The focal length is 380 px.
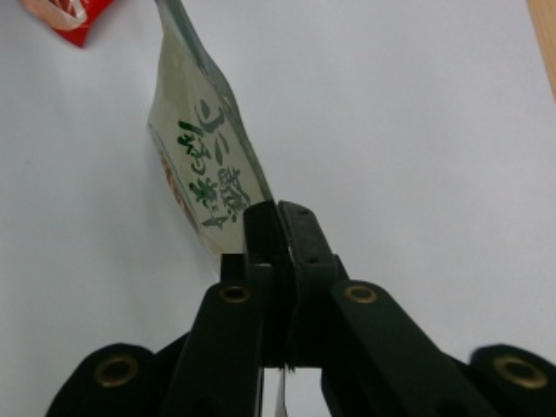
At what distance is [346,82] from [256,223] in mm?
228

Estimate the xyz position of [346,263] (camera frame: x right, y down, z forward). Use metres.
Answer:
(0.049, 0.040, 0.283)

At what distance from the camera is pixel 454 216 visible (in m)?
0.312

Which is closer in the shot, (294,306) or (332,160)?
(294,306)

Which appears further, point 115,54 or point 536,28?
point 536,28

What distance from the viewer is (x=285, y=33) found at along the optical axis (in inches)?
11.32

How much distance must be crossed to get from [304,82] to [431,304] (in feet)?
0.638

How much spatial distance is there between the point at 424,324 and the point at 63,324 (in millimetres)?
255

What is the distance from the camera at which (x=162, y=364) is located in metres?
0.060

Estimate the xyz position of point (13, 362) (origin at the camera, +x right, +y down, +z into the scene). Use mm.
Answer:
(-161, 94, 215)

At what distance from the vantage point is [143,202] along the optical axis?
0.806 feet

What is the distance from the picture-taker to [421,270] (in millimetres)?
299

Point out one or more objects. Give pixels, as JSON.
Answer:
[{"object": "green-lettered pouch", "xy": [211, 164]}]

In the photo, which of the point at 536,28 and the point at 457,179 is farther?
the point at 536,28

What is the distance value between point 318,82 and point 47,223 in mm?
216

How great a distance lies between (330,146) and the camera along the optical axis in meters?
0.288

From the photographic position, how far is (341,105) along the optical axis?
11.59 inches

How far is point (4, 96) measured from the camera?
227mm
